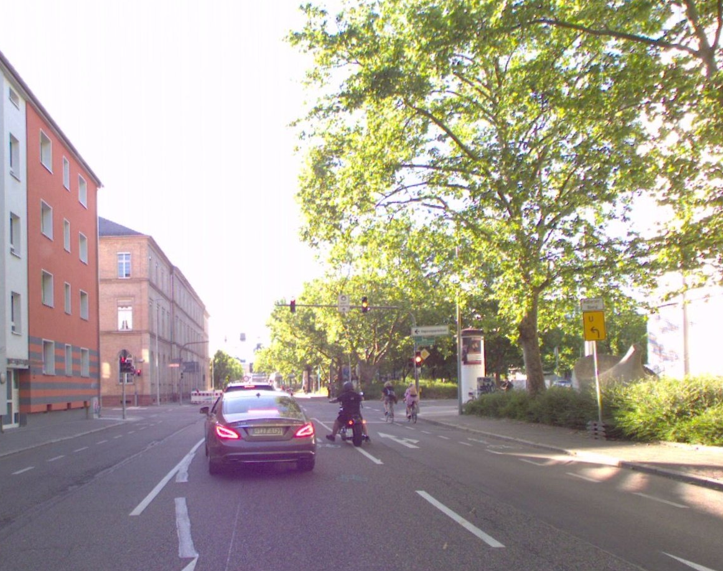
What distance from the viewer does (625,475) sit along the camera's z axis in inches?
416

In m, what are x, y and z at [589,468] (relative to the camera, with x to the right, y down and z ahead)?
(4.01, 3.31, 11.46)

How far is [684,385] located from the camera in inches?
568

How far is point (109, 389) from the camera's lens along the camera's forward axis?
4502 centimetres

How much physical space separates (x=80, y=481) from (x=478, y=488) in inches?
252

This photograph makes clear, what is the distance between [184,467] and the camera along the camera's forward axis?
10666mm

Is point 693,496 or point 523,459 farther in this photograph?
point 523,459

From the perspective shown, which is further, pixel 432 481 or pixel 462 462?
pixel 462 462

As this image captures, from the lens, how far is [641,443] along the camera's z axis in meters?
14.3

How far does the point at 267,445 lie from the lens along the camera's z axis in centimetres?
928

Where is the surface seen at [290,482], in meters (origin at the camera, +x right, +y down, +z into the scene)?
(-1.11, 3.00, 8.99)

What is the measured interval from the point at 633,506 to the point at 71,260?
2477 cm

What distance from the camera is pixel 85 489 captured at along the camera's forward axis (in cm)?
840

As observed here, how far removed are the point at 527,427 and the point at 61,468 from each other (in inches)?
549

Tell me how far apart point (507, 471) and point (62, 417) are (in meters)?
20.3

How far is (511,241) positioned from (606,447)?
6.43 meters

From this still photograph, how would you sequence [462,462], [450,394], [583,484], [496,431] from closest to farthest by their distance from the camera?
1. [583,484]
2. [462,462]
3. [496,431]
4. [450,394]

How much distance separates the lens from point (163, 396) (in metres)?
51.5

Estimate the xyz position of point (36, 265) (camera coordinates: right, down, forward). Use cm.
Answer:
(-1246, -84, 2162)

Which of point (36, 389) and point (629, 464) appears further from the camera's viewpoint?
point (36, 389)

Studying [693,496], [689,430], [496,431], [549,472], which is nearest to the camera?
[693,496]

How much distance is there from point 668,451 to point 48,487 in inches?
462

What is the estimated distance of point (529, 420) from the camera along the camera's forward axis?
68.4 ft
